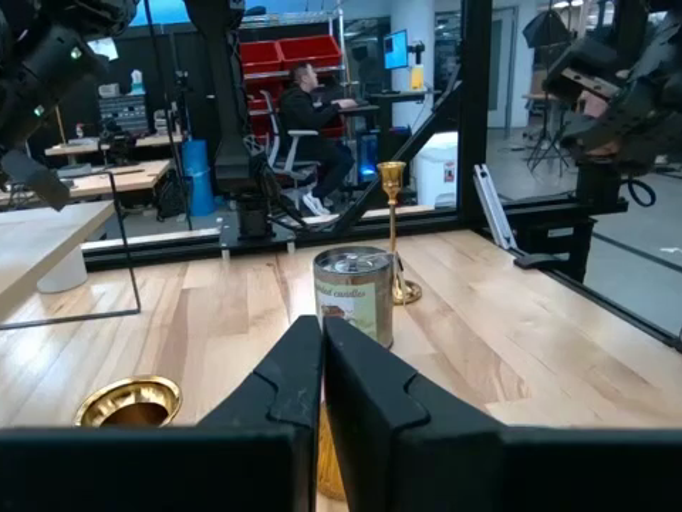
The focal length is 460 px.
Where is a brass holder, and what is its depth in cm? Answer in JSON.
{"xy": [138, 403], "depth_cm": 35.5}
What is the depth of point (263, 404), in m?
0.064
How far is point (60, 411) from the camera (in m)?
0.408
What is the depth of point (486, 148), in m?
0.742
